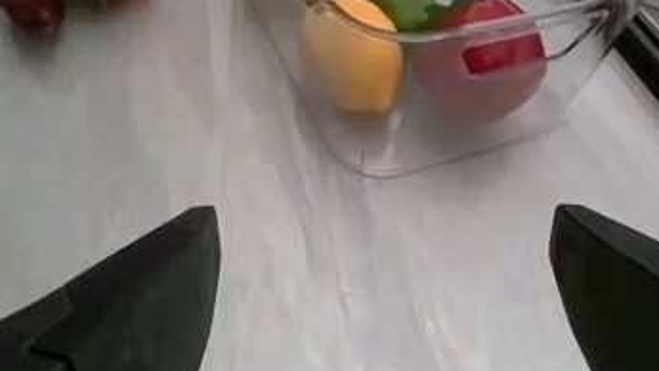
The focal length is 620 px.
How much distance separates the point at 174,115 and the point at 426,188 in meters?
0.15

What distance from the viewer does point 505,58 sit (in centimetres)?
28.3

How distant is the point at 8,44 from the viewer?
1.252 feet

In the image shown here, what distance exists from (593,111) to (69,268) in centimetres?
30.6

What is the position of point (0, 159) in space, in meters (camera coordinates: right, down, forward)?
(-0.174, -0.014, 0.327)

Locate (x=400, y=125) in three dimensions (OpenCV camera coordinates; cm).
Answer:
(3.7, -3.2, 32.6)

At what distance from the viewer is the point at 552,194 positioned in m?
0.34

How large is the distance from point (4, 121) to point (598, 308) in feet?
1.11

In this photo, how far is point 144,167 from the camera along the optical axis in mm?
329

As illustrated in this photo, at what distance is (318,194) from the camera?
1.072 feet

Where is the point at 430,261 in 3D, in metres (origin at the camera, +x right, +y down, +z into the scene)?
(0.049, 0.036, 0.306)

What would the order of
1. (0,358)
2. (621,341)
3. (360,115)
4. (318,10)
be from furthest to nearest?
(360,115)
(318,10)
(621,341)
(0,358)

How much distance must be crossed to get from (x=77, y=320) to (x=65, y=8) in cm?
39.2

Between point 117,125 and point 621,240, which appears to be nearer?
point 621,240

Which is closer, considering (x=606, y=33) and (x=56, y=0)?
(x=606, y=33)

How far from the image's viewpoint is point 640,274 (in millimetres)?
82

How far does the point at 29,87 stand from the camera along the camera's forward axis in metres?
0.36

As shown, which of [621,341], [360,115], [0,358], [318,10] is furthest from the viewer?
[360,115]

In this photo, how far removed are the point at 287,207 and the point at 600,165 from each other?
178 mm

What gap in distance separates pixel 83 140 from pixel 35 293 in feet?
0.30

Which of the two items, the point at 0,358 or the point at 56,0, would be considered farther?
the point at 56,0

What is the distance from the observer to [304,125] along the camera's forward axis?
35.5 cm

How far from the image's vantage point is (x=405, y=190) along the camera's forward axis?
0.33m
